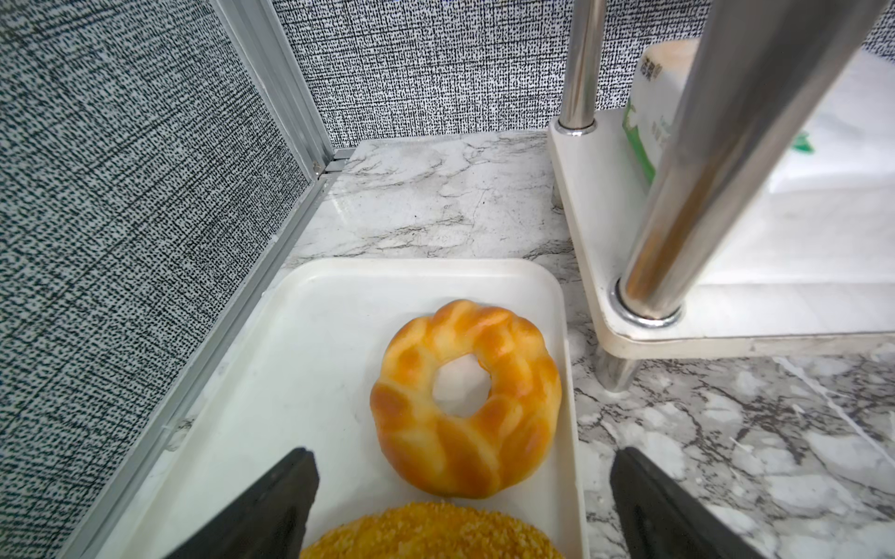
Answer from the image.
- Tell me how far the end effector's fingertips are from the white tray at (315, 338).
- 166mm
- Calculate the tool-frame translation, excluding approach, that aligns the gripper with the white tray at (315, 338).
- 102mm to the left, 47mm down
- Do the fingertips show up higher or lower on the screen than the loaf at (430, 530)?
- higher
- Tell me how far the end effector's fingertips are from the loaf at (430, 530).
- 46mm
